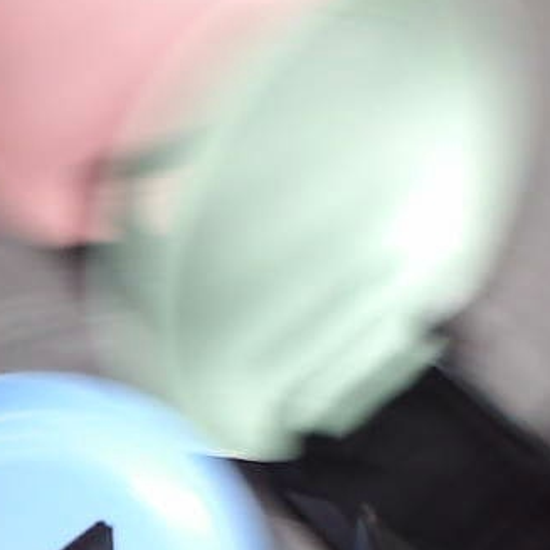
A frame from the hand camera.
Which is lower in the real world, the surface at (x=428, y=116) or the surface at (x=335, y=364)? The surface at (x=335, y=364)
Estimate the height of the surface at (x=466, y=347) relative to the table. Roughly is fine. 0 mm
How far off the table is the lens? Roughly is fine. 336 mm
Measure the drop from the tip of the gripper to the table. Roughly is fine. 213 mm
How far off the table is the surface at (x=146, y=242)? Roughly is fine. 115 mm
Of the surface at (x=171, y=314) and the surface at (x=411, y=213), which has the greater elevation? The surface at (x=171, y=314)
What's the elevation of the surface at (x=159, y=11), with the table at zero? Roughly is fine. 102 mm
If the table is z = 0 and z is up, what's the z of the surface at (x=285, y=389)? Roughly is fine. 43 mm
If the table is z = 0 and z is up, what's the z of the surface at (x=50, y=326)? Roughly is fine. 0 mm
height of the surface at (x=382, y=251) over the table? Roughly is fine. 57 mm
